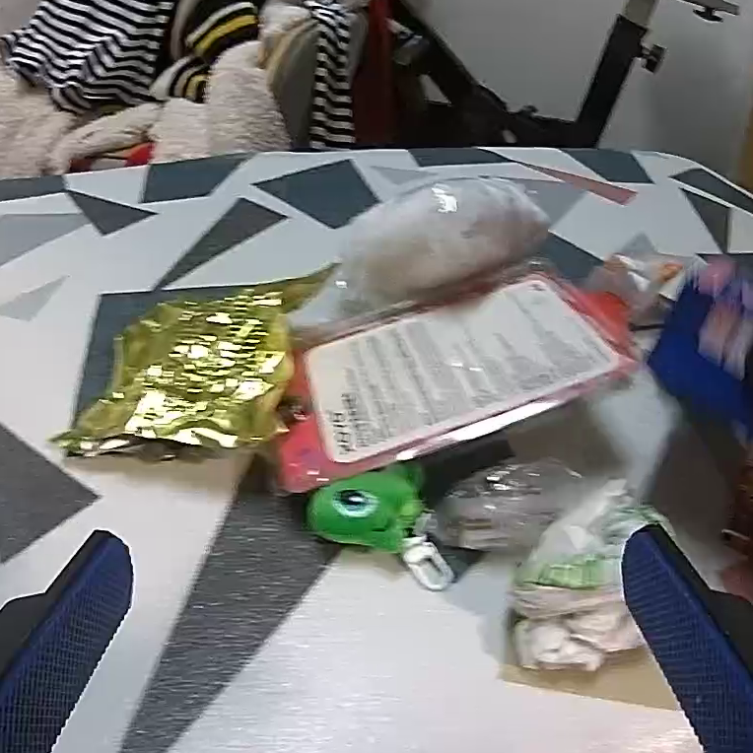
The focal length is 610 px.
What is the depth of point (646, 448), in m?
0.273
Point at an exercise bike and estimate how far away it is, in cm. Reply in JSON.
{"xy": [615, 76], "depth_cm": 95.1}
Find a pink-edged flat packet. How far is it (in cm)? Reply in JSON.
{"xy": [456, 364], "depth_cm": 27.1}
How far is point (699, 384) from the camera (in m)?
0.186
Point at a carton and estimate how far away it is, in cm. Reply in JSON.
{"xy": [752, 374], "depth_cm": 17.2}
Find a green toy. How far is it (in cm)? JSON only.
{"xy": [363, 507], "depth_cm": 21.7}
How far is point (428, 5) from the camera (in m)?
1.324
